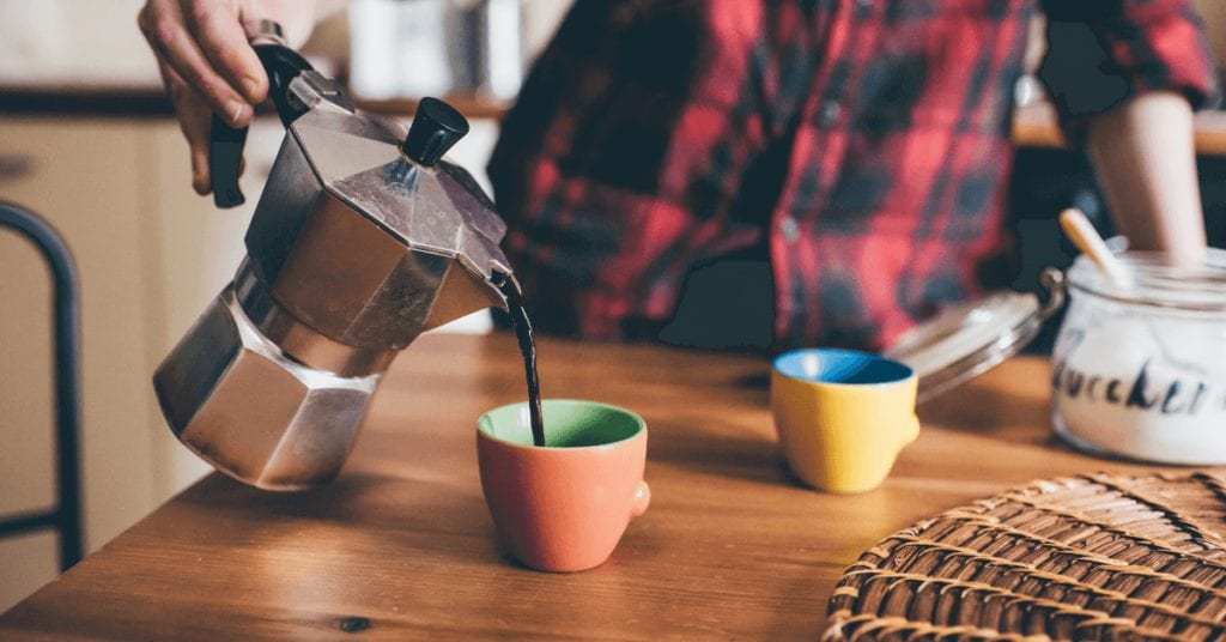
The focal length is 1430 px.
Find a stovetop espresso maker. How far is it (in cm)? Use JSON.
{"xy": [326, 278], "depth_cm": 56.8}
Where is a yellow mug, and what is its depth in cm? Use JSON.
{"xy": [843, 415], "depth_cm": 63.5}
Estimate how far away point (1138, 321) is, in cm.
69.1
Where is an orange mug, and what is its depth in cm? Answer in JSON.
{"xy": [563, 480], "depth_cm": 55.5}
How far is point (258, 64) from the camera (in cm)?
62.2
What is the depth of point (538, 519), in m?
0.555
